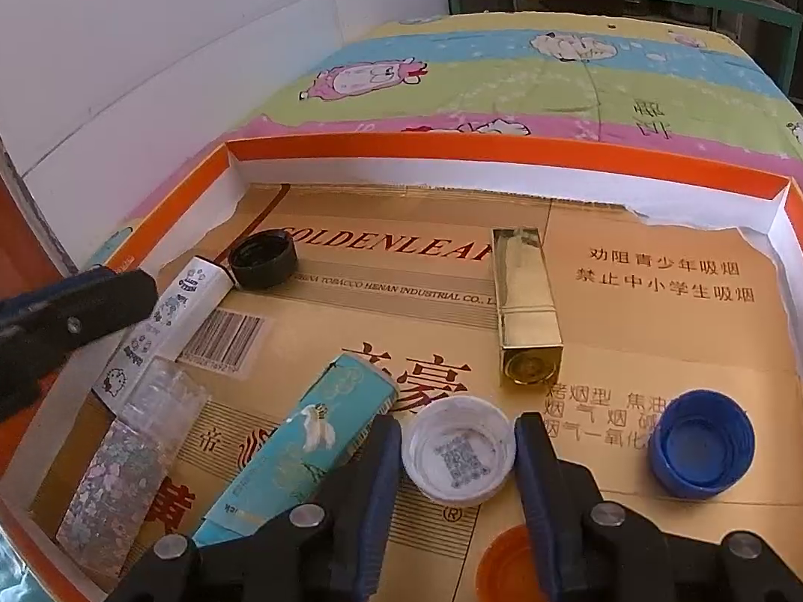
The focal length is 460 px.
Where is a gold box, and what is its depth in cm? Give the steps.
Pixel: (524, 329)
Opposite edges: (496, 309), (553, 304)
Size in pixels = sqrt((553 - 496)^2 + (309 - 304)^2) = 57 px
Physical size ≈ 1.7 cm
Depth = focal length * physical size / size in pixels = 460 * 1.7 / 57 = 13.7 cm
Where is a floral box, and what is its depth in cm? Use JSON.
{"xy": [114, 486], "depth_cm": 10.7}
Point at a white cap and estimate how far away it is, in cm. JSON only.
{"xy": [461, 450], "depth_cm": 11.6}
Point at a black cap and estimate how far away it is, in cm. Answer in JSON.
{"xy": [264, 259], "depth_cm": 18.4}
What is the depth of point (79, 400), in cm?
15.1
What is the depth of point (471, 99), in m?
0.31
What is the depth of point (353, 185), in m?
0.23
